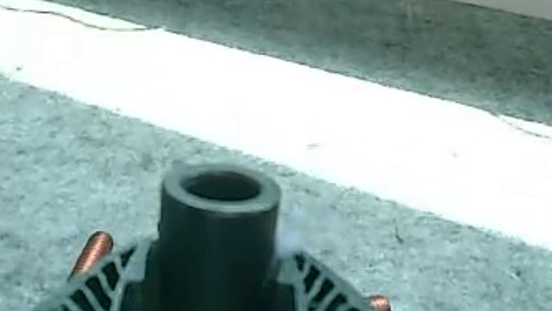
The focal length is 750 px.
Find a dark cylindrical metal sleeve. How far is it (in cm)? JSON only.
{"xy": [213, 250], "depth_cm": 11.6}
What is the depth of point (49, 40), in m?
0.415
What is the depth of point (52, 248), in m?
0.289
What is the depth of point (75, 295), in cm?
10.9
